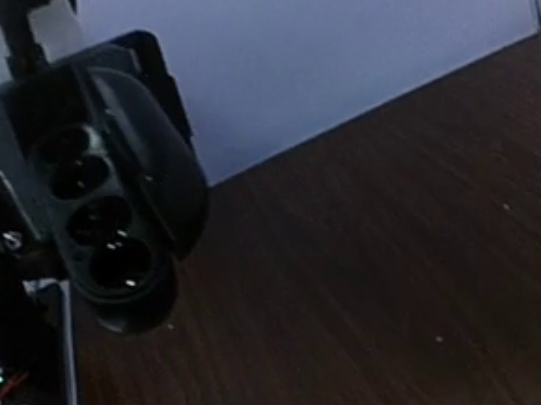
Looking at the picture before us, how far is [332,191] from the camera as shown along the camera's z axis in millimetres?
648

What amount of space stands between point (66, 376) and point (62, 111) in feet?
1.34

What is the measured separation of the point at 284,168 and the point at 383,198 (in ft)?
0.50

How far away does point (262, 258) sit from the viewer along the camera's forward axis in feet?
1.96

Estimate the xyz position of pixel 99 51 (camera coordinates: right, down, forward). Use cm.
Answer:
(-6.2, -5.2, 21.7)

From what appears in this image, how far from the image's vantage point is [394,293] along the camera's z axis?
0.49 metres

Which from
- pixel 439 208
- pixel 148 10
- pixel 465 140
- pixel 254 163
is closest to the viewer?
pixel 439 208

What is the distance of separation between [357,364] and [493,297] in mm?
113

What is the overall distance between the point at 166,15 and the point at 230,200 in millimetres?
224

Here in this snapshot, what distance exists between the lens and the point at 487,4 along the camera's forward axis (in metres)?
0.82

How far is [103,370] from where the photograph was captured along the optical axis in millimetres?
549

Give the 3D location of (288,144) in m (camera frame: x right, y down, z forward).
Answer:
(0.023, -0.075, 0.822)

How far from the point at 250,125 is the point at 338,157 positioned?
0.15m

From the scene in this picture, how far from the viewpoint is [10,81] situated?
22.2 cm

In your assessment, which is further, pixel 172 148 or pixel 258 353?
pixel 258 353

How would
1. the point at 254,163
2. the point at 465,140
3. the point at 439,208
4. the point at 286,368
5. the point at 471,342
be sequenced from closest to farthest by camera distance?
the point at 471,342 → the point at 286,368 → the point at 439,208 → the point at 465,140 → the point at 254,163

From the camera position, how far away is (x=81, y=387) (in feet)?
1.77

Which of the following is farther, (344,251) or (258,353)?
(344,251)

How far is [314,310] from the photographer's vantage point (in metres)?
0.51

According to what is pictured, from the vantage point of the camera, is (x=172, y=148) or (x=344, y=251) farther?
(x=344, y=251)

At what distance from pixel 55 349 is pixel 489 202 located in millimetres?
431

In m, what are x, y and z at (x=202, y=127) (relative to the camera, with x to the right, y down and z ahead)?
(-0.085, -0.091, 0.779)

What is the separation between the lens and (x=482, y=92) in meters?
0.70
